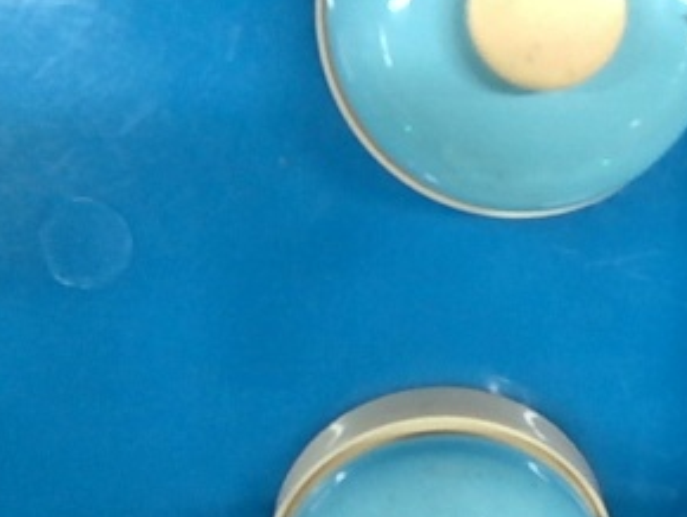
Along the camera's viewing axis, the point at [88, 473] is 17.9cm out.
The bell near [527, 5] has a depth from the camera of 11.1cm.
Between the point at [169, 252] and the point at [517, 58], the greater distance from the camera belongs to the point at [169, 252].
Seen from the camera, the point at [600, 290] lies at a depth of 16.0cm.
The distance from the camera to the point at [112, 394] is 17.5cm.
